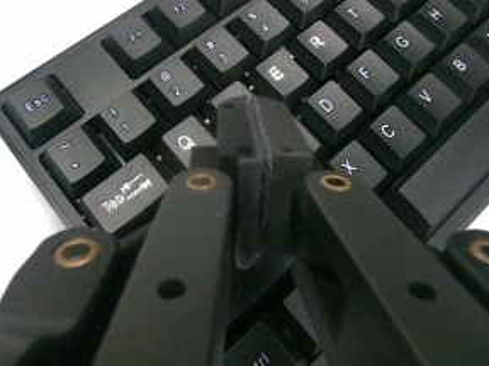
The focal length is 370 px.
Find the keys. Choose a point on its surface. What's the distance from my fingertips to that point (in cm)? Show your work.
Where the fingertips would meet: at (238, 146), depth: about 10.8 cm
Keys: at (370, 53), depth: about 12.3 cm
Forward = object depth - fingertip depth = 12.3 - 10.8 = 1.5 cm
Right of the fingertips: about 4.5 cm
Down from the fingertips: about -3.2 cm
Distance = sqrt(forward^2 + right^2 + down^2) = sqrt(1.5^2 + 4.5^2 + (-3.2)^2) = 5.7 cm
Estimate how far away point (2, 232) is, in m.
0.118
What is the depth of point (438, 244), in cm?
10.9
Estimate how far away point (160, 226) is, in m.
0.066
